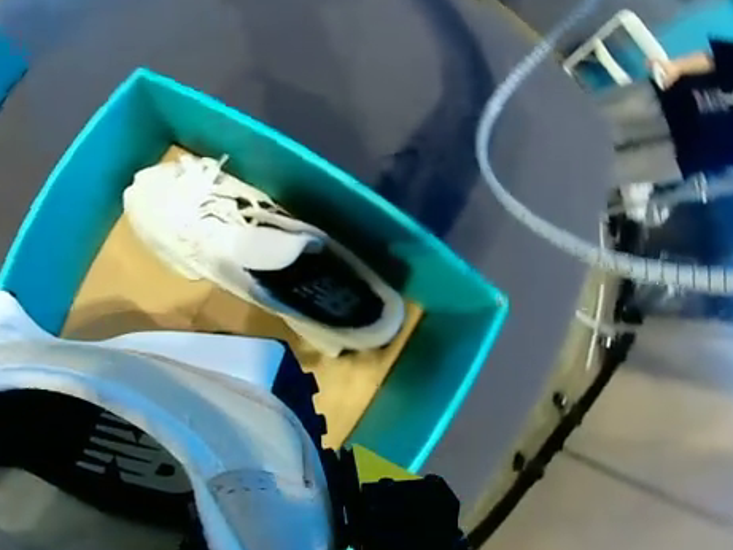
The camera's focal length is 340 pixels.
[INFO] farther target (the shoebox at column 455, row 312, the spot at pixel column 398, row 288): the spot at pixel column 398, row 288
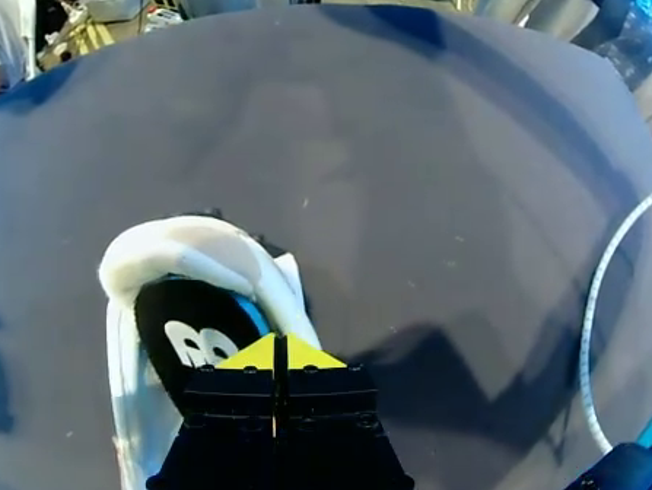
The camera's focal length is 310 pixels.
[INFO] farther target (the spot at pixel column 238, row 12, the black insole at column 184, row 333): the spot at pixel column 238, row 12
